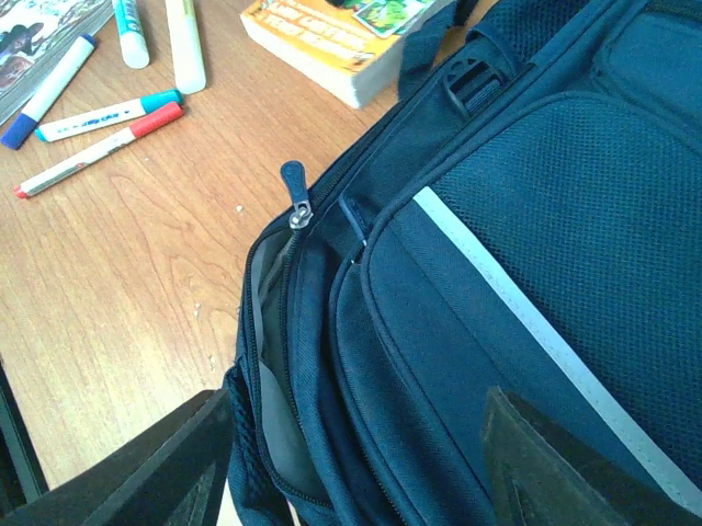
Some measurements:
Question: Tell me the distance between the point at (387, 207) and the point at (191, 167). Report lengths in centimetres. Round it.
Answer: 18

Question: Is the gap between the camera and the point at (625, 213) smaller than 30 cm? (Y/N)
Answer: Y.

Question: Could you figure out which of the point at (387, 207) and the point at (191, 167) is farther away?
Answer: point at (191, 167)

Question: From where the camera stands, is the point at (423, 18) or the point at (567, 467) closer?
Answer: point at (567, 467)

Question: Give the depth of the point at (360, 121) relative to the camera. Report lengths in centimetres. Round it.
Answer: 31

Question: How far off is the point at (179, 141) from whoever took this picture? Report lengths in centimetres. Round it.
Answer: 33

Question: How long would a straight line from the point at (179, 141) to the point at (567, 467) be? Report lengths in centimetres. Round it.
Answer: 33

